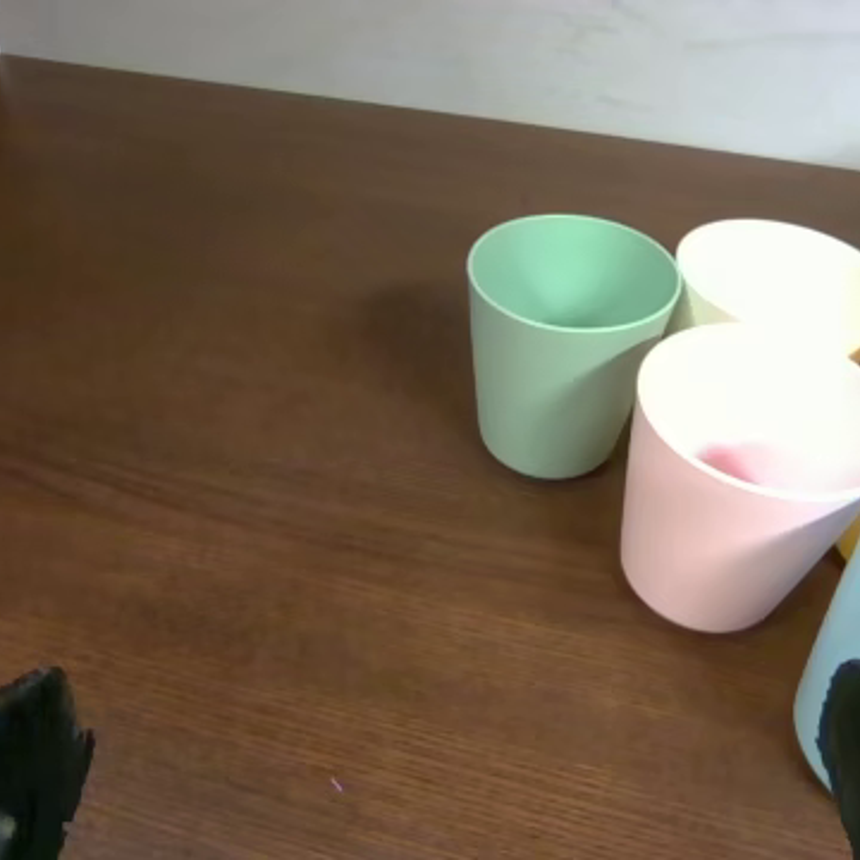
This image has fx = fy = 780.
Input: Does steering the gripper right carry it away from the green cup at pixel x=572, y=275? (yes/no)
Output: No
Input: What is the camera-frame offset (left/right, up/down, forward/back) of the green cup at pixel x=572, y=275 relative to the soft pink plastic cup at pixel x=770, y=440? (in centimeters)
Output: Left by 6.4 centimeters, up by 6.6 centimeters, forward by 4.1 centimeters
